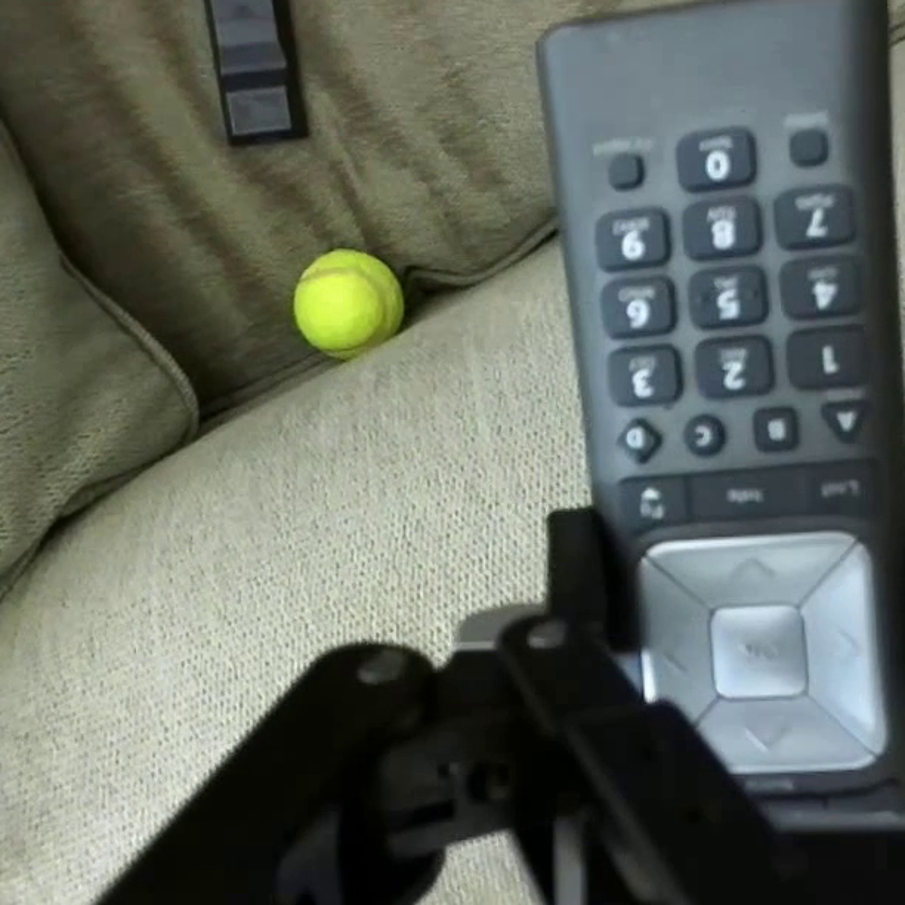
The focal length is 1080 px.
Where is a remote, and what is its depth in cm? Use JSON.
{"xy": [726, 271], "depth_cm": 14.6}
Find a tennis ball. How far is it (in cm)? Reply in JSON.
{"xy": [348, 302], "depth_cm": 61.9}
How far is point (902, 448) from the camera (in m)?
0.15
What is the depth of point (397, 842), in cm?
11.6
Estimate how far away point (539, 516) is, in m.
0.41
